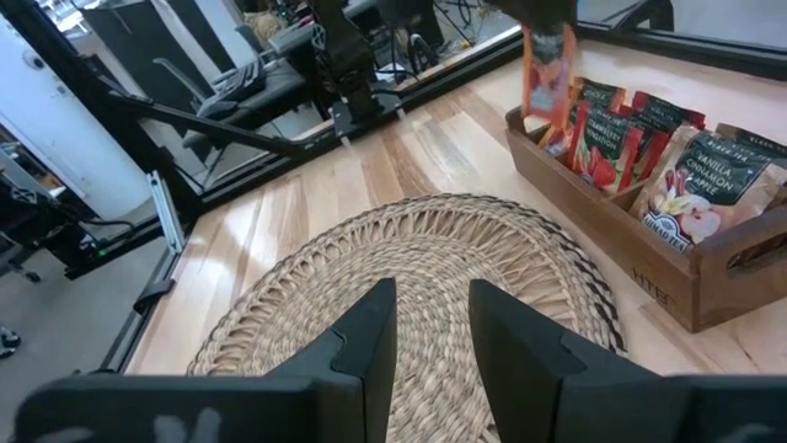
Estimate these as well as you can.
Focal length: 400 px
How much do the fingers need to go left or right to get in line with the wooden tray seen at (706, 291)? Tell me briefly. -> Maybe 14.7 centimeters right.
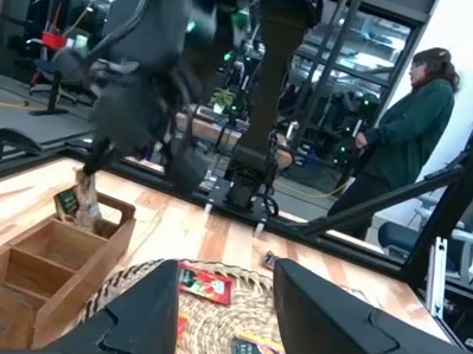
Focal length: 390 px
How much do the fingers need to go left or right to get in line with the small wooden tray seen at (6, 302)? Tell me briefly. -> Maybe 13.6 centimeters left.
